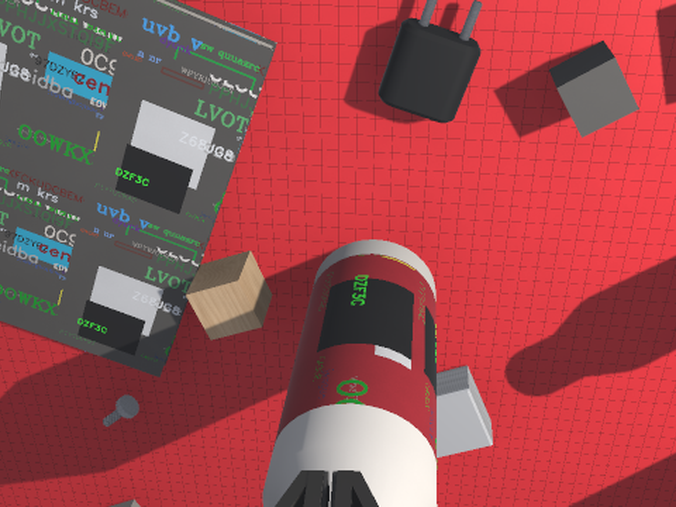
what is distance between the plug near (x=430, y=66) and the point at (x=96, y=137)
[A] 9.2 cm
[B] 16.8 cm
B
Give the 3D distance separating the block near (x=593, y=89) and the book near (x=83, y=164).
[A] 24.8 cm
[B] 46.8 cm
A
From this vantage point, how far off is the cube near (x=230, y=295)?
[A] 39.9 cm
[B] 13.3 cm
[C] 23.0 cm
A
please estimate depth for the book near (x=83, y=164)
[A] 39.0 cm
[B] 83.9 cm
A
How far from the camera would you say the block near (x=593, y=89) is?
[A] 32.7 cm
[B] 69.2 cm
A
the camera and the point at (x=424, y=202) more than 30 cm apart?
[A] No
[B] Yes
B
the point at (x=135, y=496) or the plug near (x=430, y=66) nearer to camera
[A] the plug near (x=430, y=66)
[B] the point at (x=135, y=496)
A
